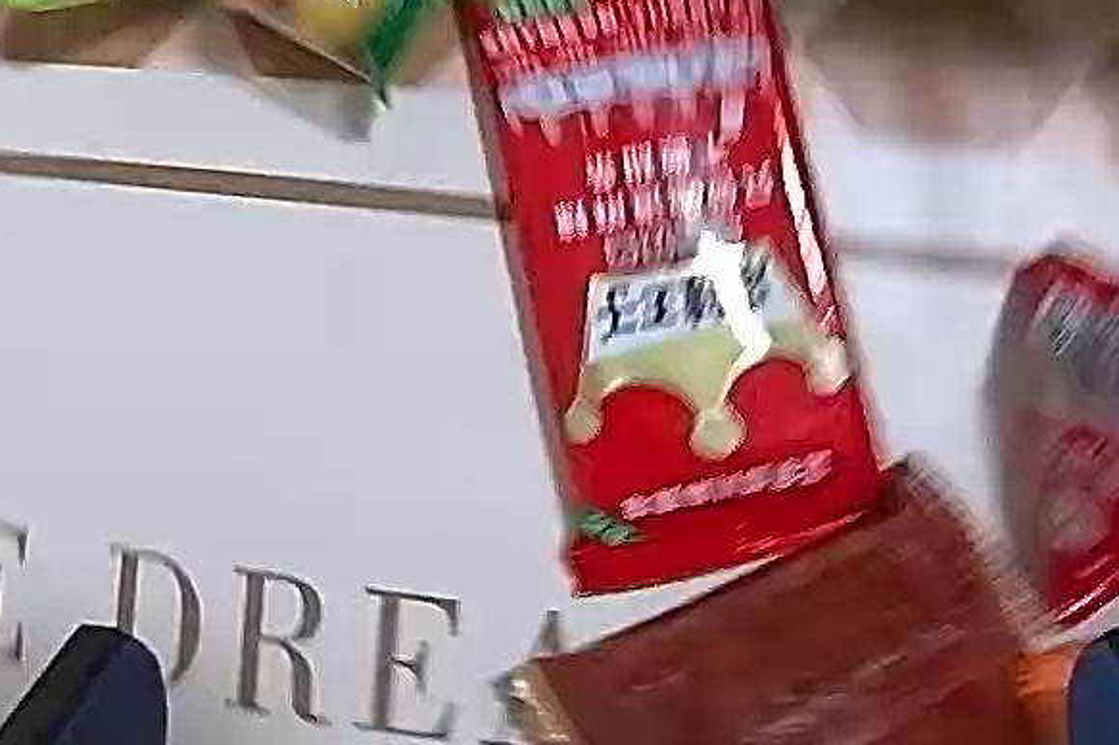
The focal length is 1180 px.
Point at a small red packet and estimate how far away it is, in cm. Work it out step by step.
Pixel: (617, 2)
Opposite edges: (514, 248), (810, 191)
Span in the image = sqrt((810 - 514)**2 + (248 - 191)**2) = 301 px
Actual span ~ 5.8 cm
Depth = focal length * actual span / span in the image = 1180 * 5.8 / 301 = 22.7 cm
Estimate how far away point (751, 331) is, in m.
0.221
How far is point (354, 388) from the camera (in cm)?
22.2
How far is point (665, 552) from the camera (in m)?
0.215
